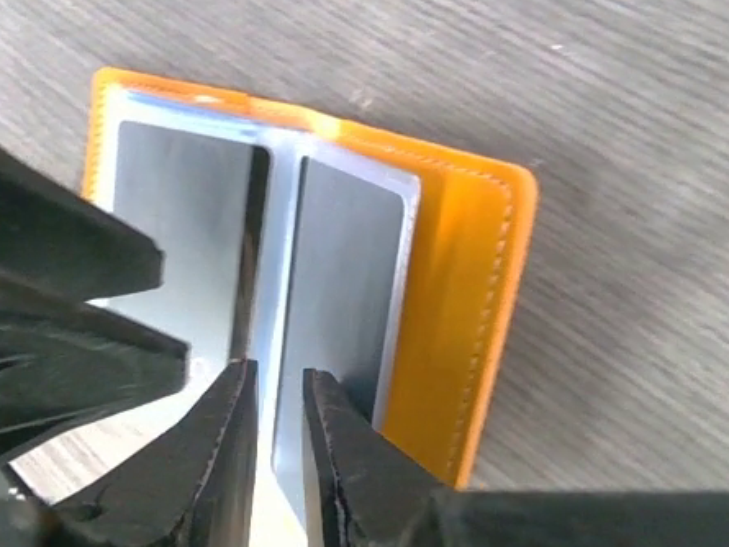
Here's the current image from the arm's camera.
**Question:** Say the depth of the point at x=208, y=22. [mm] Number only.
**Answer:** 193

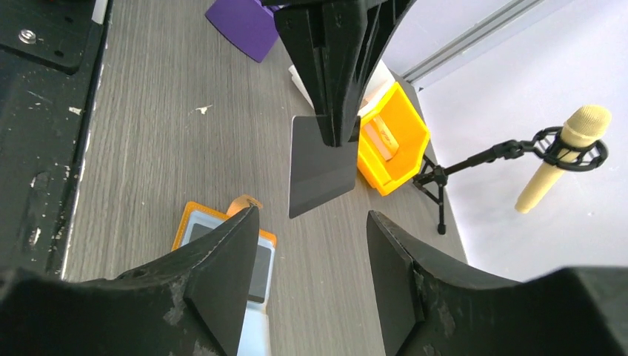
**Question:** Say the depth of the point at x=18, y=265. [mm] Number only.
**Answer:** 205

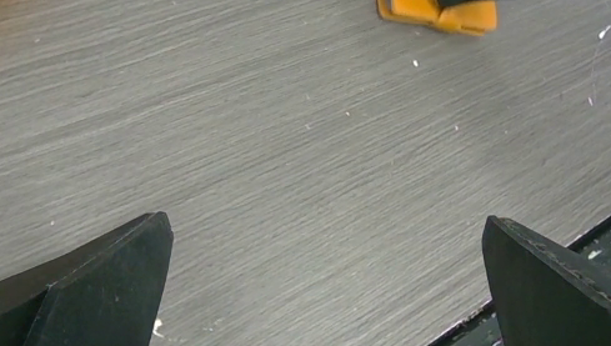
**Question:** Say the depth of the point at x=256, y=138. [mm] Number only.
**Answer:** 374

